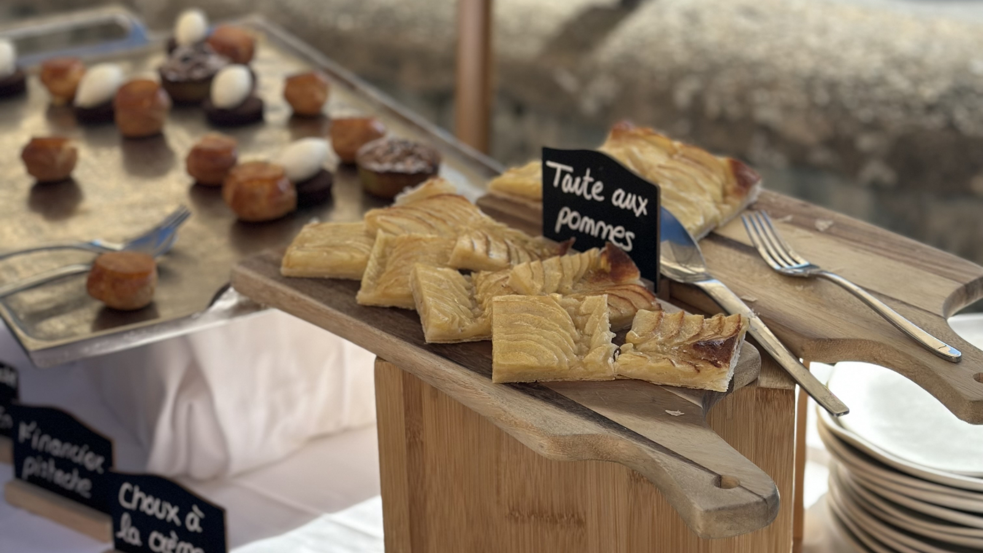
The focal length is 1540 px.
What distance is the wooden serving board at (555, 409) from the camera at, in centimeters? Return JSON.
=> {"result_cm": 85.2}
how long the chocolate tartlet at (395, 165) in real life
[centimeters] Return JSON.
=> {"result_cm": 6.9}
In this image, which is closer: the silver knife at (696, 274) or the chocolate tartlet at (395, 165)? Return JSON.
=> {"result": "silver knife"}
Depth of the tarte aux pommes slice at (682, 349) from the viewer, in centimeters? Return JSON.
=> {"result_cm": 88.0}
